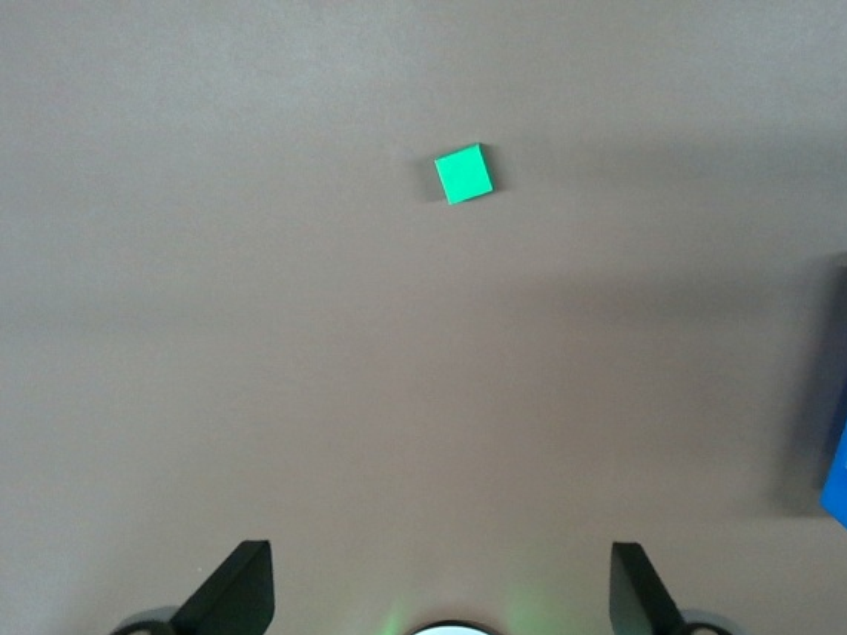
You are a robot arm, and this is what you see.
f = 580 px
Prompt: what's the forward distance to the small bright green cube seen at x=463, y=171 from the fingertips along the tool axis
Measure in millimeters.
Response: 282 mm from the fingertips.

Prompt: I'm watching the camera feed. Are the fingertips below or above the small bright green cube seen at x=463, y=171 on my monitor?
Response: In the picture, the fingertips are below the small bright green cube seen at x=463, y=171.

